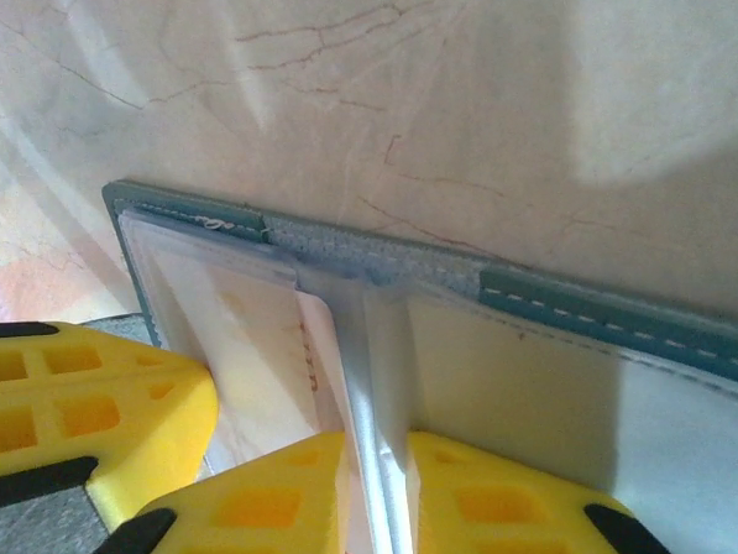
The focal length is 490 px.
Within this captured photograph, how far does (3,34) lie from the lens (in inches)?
4.75

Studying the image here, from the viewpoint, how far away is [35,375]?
9.5 cm

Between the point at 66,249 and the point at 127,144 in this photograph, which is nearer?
the point at 127,144

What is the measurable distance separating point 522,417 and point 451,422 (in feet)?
0.044

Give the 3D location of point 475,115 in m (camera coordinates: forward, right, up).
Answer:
(0.058, 0.013, 0.019)

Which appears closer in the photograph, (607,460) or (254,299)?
(607,460)

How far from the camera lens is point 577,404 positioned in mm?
66

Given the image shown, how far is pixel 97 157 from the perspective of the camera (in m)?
0.121

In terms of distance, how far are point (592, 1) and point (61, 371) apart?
11.7cm

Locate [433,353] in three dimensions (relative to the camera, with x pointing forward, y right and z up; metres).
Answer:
(0.077, 0.010, -0.012)

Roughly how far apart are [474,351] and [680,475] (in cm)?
3.0

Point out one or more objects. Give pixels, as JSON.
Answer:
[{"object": "clear sleeve", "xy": [365, 370]}]

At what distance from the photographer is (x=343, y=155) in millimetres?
73

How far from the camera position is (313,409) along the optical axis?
98mm

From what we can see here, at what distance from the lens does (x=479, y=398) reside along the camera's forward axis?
0.076m

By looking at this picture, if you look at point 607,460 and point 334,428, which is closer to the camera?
point 607,460

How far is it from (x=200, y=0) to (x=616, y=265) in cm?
7.2

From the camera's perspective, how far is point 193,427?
10.7 cm
